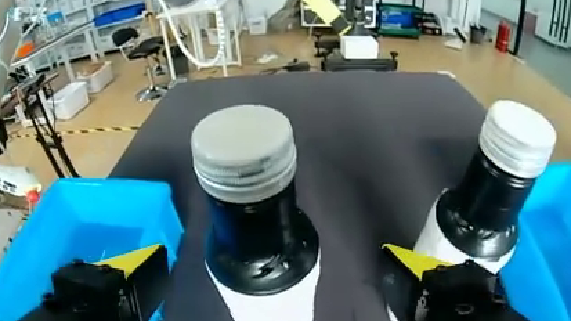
Question: The grey cap seen at (242,143) or the bottle seen at (261,252), which one's closer?
Answer: the grey cap

Question: Grasp planning: width of the grey cap seen at (242,143)? I need it in mm.
Answer: 36 millimetres

